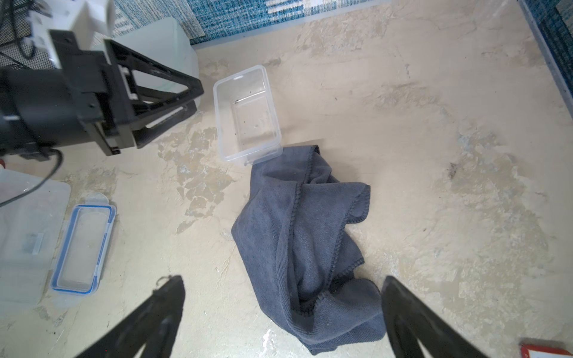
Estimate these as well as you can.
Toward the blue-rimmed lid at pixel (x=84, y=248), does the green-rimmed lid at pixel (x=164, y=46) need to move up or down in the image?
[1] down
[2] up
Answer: 1
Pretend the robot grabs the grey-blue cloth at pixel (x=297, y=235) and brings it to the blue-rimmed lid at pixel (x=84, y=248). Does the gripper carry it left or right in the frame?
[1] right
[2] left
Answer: 2
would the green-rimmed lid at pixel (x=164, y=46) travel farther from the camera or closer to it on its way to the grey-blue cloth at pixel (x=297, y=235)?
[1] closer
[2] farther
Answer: 1
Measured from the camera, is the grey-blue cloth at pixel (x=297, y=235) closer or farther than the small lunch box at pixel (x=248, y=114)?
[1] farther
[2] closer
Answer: 2
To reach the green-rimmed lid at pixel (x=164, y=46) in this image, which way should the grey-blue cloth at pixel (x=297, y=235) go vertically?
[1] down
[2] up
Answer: 2
